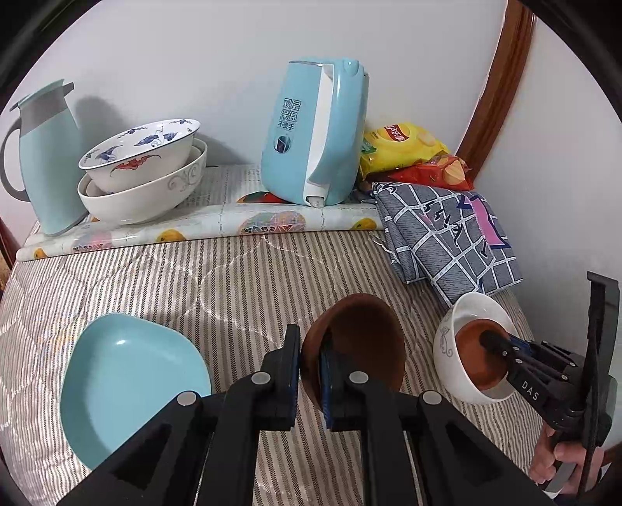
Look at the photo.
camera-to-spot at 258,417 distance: 0.062 metres
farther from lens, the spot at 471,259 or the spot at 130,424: the spot at 471,259
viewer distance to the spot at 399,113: 0.381 metres
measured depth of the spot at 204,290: 0.229 metres
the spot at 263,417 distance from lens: 0.062 metres
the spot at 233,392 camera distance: 0.066 metres
